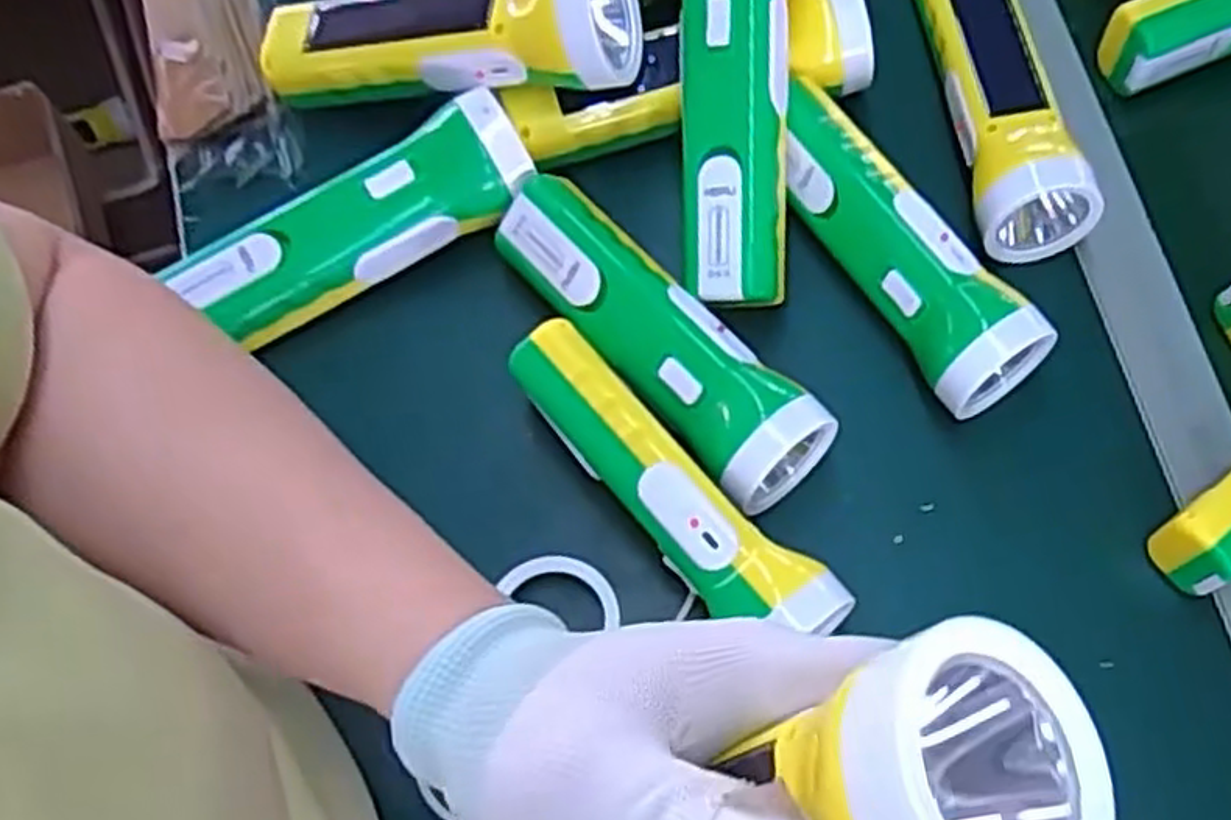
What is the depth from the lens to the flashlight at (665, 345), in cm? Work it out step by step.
Opposite edges: (517, 190), (805, 478)
Physical span parallel to the image plane: about 16.9 cm
Span in the image = sqrt((805 - 517)^2 + (478 - 190)^2) = 407 px
Focal length: about 1010 px
Depth = focal length * physical span / span in the image = 1010 * 16.9 / 407 = 41.9 cm
